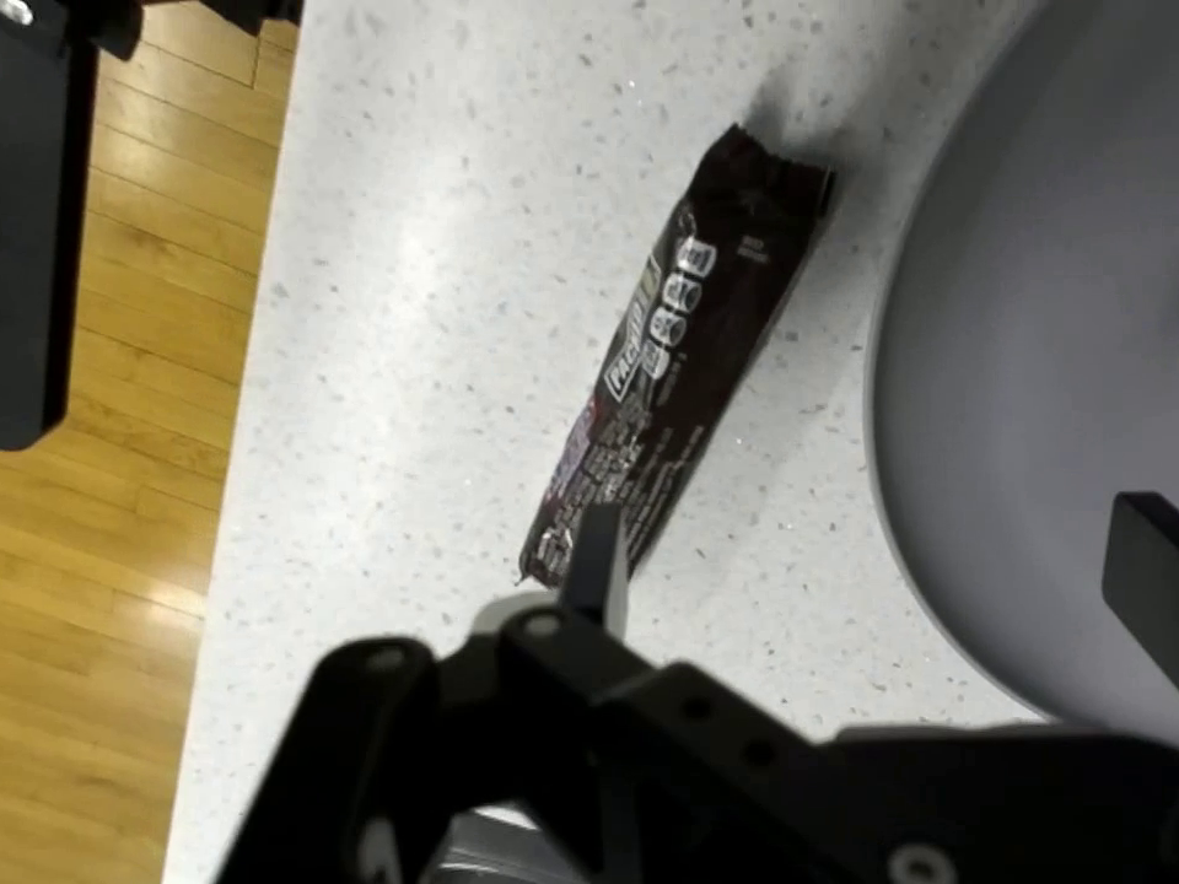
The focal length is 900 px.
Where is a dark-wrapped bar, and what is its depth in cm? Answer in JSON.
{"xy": [683, 357], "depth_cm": 20.1}
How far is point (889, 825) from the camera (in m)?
0.073
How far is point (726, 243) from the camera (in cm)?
19.1
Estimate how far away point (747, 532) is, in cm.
25.9
